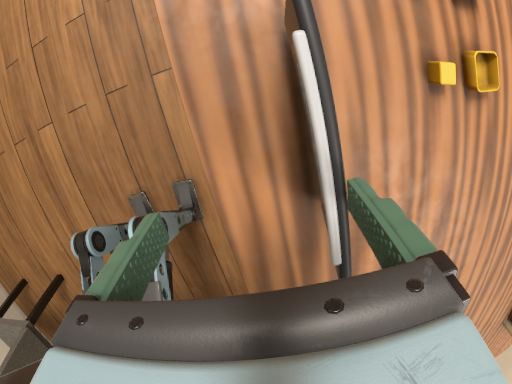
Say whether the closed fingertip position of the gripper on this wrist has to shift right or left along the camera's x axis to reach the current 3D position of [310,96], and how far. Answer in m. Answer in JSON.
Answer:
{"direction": "right", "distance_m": 0.030}

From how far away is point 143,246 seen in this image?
0.126 meters

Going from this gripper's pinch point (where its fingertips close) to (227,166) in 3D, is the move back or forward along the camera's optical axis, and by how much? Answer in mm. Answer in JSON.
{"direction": "forward", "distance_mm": 148}

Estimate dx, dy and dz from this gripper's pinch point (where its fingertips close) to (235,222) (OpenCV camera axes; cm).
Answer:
(-2.4, 2.7, 17.9)

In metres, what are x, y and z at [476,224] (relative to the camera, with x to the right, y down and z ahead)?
(0.398, 0.059, 0.360)

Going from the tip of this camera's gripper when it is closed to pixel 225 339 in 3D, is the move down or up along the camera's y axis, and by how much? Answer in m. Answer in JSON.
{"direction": "down", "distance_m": 0.021}

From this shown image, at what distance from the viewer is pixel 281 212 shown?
328 mm

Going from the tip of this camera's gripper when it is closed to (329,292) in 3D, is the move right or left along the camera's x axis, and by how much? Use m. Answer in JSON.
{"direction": "right", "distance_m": 0.020}

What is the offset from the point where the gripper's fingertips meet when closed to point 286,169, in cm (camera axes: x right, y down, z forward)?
(3.7, -3.7, 15.2)

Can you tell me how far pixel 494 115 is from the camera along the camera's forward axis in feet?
0.913

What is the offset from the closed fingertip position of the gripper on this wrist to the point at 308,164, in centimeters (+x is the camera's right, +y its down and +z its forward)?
(6.3, -4.3, 15.1)

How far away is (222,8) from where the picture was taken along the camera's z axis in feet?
0.745

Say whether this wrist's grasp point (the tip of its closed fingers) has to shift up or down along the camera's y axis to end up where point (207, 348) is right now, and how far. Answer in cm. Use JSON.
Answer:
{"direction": "down", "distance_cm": 2.3}

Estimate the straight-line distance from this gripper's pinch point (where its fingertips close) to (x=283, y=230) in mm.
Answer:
194

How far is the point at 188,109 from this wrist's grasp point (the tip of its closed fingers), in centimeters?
17.1

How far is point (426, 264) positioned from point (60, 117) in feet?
4.342

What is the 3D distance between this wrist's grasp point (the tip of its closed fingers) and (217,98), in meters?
0.165

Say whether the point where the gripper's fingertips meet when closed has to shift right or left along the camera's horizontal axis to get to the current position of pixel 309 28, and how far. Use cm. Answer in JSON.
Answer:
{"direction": "right", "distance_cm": 2.9}

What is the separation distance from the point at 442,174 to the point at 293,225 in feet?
0.759

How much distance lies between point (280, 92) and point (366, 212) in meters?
0.194
